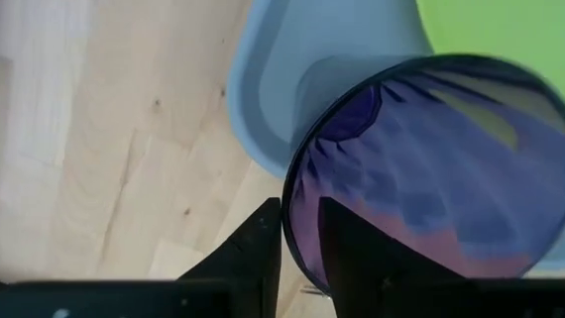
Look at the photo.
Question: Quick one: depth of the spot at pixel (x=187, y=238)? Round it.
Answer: 30 cm.

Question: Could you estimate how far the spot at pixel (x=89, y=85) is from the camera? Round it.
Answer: 24 cm.

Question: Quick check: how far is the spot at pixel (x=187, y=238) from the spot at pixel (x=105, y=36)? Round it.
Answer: 18 cm.

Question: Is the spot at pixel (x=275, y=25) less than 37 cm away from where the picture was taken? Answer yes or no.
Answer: Yes.

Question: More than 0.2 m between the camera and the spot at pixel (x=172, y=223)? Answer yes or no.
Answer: Yes.

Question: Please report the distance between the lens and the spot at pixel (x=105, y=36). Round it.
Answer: 23 cm.

